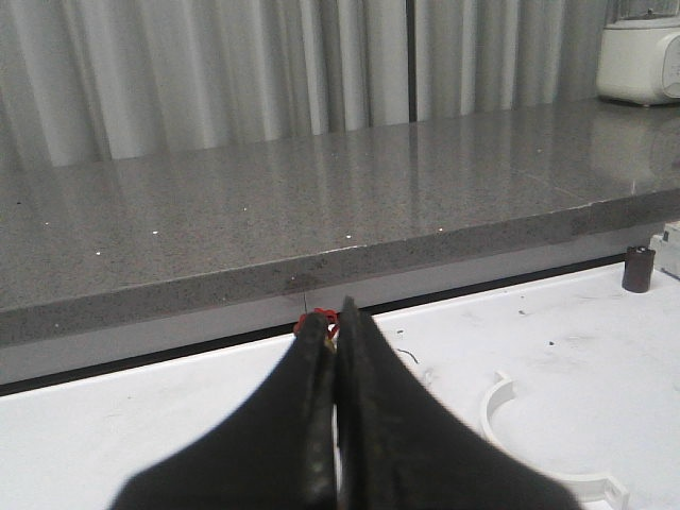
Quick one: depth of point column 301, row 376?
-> 3 inches
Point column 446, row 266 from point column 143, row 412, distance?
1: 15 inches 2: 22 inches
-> 1
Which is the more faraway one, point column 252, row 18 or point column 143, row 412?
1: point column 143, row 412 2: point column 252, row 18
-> 2
